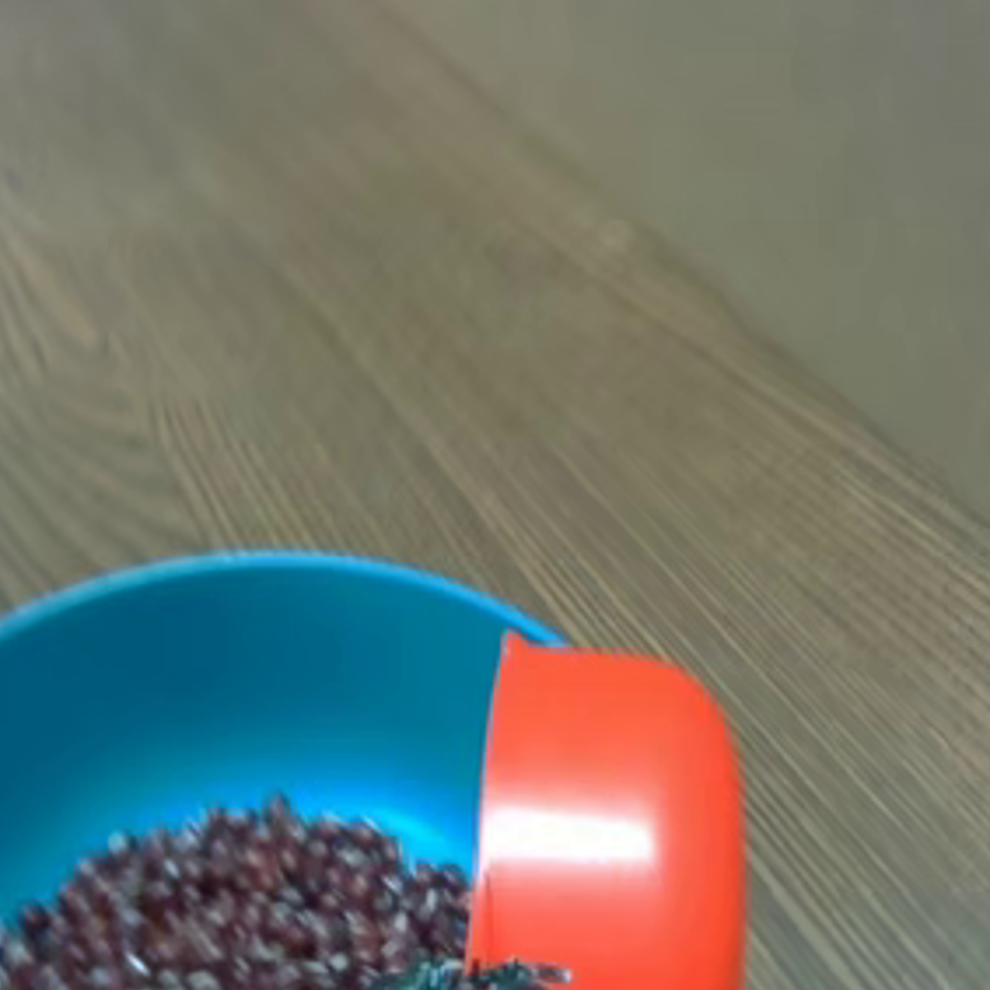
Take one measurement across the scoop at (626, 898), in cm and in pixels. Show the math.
Real size ≈ 3.2 cm
Edge pixels: (473, 885), (745, 909)
Size in pixels = √((745 - 473)² + (909 - 885)²) = 273 px
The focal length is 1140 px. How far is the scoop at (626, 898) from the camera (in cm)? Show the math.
Depth = focal length · real size / size in pixels = 1140 · 3.2 / 273 = 13.4 cm
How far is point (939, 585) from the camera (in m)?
0.385
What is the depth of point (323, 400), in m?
0.443
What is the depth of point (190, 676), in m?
0.249
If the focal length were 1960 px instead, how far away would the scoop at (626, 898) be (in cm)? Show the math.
Depth = focal length · real size / size in pixels = 1960 · 3.2 / 273 = 23.0 cm
